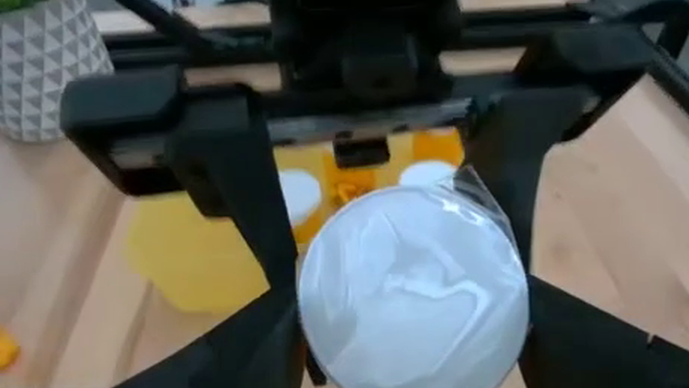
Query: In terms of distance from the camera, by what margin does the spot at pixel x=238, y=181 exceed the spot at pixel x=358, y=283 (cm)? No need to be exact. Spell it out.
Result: Five centimetres
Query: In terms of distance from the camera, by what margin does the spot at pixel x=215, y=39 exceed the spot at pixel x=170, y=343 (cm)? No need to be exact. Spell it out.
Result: Twenty-five centimetres
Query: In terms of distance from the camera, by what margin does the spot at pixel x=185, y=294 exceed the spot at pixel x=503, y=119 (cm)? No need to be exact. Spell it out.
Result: Seventeen centimetres
